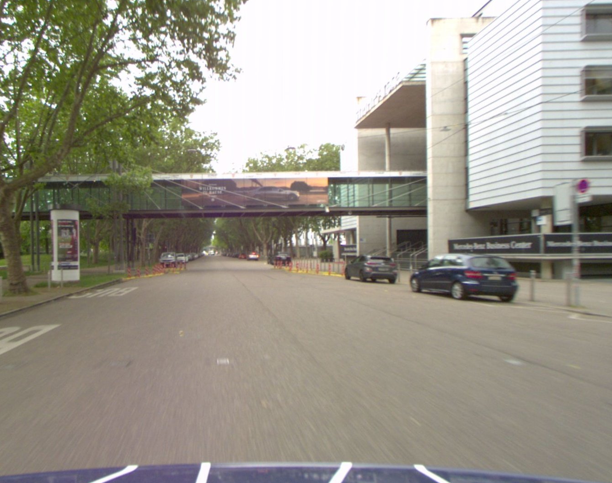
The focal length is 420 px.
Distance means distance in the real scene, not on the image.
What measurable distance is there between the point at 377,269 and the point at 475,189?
9.62 meters

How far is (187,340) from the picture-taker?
292 inches

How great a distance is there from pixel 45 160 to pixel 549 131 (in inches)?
939

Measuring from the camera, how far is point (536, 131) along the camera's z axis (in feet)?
79.8

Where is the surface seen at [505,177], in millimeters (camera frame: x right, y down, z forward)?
(10350, -3445, 26442)

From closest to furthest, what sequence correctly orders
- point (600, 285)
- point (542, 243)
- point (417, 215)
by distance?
point (600, 285), point (542, 243), point (417, 215)

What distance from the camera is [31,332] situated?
8.02 meters

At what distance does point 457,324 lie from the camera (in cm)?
1043

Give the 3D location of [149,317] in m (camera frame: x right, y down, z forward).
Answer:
(-4.07, 1.95, 10.02)

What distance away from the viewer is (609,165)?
80.5 ft

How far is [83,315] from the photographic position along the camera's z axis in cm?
1035

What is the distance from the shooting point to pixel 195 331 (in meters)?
8.33

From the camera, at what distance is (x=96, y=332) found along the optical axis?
26.5 feet

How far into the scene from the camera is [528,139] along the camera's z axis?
2487cm

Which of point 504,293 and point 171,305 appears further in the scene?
point 504,293

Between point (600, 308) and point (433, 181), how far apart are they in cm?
1784

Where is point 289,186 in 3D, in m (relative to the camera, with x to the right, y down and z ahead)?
(-1.79, -4.48, 34.89)

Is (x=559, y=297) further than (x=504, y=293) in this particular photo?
Yes

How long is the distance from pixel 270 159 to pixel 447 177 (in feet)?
171

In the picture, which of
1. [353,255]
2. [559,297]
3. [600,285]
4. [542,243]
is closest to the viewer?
[559,297]

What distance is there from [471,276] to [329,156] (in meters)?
66.4

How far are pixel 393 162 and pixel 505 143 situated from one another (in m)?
20.2

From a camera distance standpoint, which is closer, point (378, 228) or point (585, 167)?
point (585, 167)
